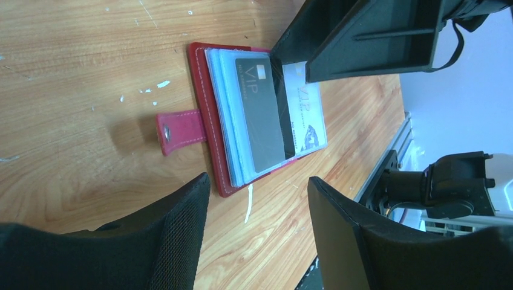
[request] Can u tell how long the black VIP card at (253, 67) is
[reply] Roughly 8.4 centimeters at its longest.
